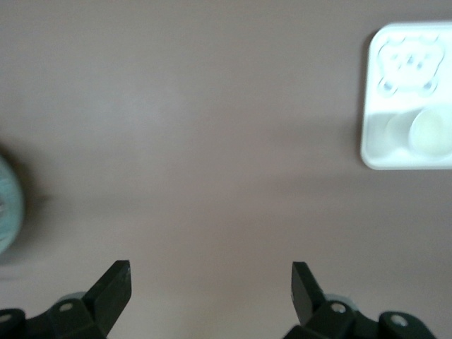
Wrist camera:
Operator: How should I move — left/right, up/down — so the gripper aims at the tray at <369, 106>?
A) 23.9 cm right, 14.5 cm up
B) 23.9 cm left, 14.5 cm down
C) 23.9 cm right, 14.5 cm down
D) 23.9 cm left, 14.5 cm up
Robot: A
